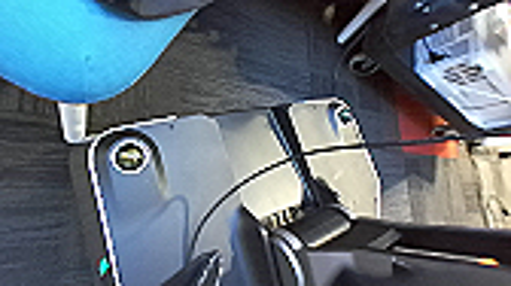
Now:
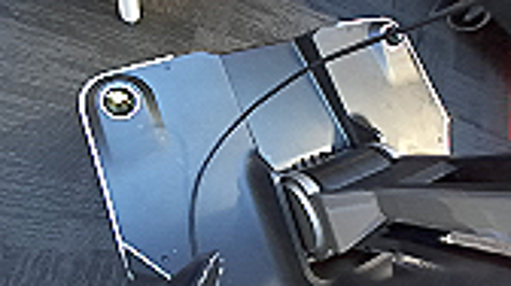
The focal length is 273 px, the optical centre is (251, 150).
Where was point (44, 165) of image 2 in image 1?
out of view
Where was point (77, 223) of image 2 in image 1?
out of view
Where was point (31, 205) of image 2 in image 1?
out of view
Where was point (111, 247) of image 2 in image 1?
out of view
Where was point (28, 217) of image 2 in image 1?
out of view
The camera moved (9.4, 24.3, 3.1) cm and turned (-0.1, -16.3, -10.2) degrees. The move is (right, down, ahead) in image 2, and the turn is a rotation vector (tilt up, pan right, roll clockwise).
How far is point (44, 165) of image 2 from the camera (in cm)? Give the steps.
In image 1: out of view, so can't triangulate
Depth by eye ≈ 59.1 cm
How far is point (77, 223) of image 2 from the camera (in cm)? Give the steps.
In image 1: out of view, so can't triangulate
Depth by eye ≈ 60.1 cm
